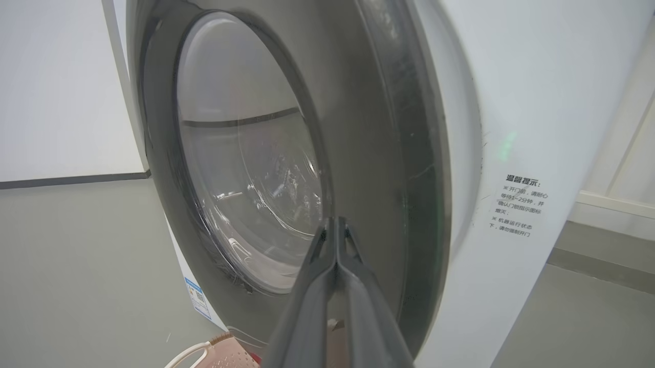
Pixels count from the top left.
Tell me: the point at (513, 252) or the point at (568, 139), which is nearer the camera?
the point at (568, 139)
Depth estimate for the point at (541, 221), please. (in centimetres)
~19.2 centimeters
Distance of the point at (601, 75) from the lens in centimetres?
~14.5 centimeters
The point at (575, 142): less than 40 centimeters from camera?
yes
